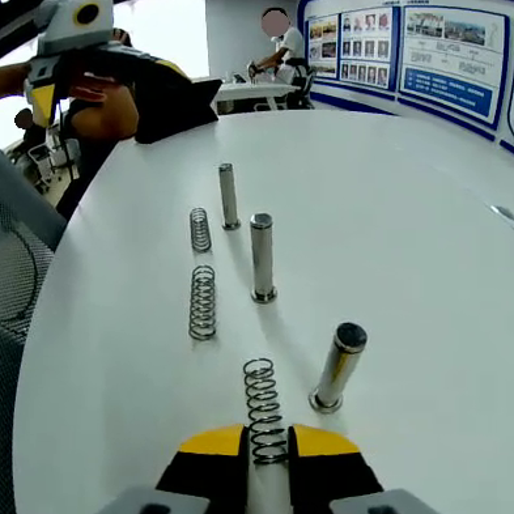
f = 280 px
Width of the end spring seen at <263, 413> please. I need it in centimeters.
1.6 centimeters
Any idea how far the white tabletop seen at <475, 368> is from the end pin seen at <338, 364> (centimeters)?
11.6 centimeters
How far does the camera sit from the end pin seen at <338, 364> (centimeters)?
9.4 centimeters
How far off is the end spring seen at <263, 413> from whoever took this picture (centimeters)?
12.7 centimeters
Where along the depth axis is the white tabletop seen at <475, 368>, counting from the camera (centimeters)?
13.6 centimeters
